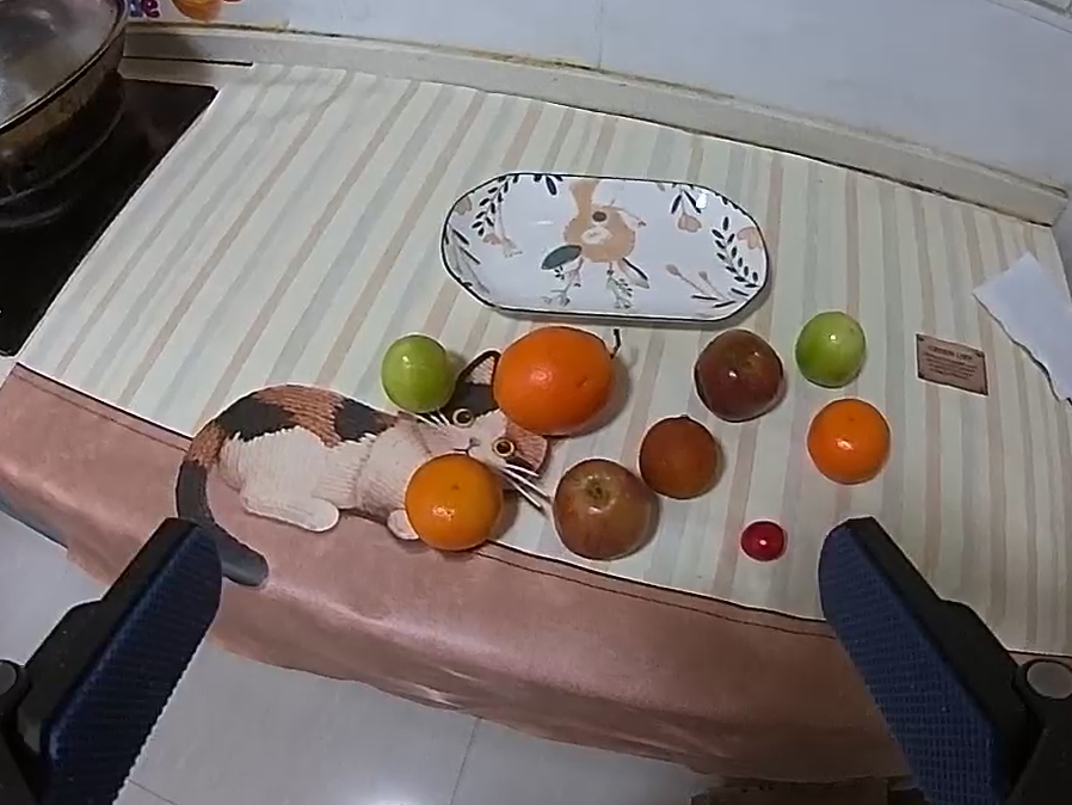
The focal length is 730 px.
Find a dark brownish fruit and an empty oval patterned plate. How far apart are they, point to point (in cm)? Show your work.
Dark brownish fruit: at (678, 458), depth ≈ 47.2 cm
Empty oval patterned plate: at (608, 246), depth ≈ 63.3 cm
Gap across the image ≈ 15.5 cm
Depth gap = 63.3 - 47.2 = 16.1 cm
Total distance = √(gap across the image² + depth gap²) = √(15.5² + 16.1²) = 22.3 cm
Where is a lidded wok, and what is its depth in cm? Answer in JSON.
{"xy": [2, 88], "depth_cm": 55.2}
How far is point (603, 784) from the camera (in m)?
1.003
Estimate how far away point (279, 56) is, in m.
0.816
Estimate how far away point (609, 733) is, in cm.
48.2
